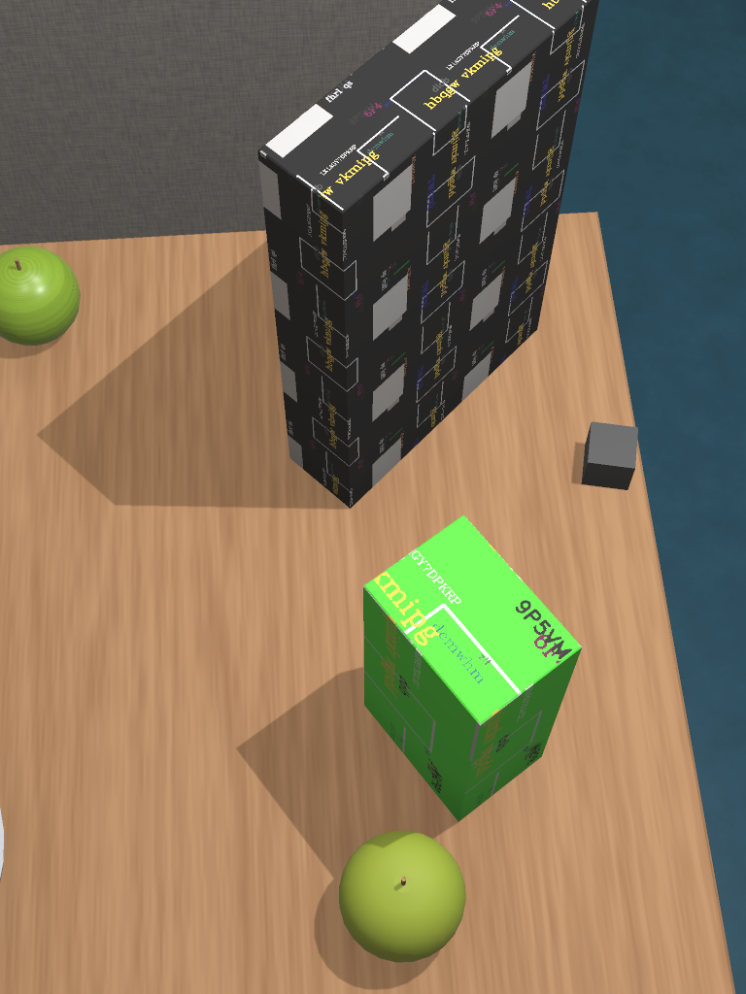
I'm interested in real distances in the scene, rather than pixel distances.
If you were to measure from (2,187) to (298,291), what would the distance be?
2.817ft

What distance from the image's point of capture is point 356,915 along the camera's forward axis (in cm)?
74.9

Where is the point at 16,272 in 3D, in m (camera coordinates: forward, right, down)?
(0.920, -0.229, -0.145)

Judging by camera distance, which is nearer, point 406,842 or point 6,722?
point 406,842

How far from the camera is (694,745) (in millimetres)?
1820

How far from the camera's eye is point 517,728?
0.72 metres

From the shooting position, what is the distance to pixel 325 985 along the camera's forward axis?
2.562 feet

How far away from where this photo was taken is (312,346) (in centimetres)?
77.3

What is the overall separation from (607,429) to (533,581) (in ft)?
0.35

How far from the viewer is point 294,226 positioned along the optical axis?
2.257ft

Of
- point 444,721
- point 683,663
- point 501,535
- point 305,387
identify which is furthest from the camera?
point 683,663

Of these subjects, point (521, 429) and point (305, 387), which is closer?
point (305, 387)

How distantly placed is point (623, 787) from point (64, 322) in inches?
18.16

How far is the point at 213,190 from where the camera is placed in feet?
4.99

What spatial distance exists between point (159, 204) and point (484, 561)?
3.109 feet

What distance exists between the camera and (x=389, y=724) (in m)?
0.83

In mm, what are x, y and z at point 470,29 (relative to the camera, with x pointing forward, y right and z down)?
(694, 47, -227)

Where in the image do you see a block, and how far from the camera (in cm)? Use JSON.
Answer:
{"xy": [610, 455], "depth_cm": 89.6}
